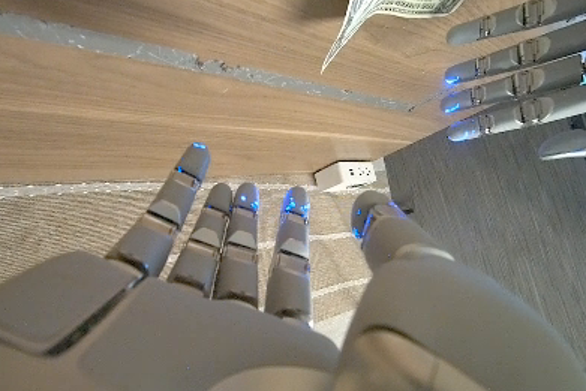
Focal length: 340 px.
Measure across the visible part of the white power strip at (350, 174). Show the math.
Physical size ≈ 14.2 cm
Opposite edges: (315, 179), (373, 171)
Size in pixels = sqrt((373 - 315)^2 + (179 - 171)^2) = 59 px
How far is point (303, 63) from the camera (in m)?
0.317
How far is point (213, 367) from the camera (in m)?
0.061
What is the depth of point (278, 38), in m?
0.272
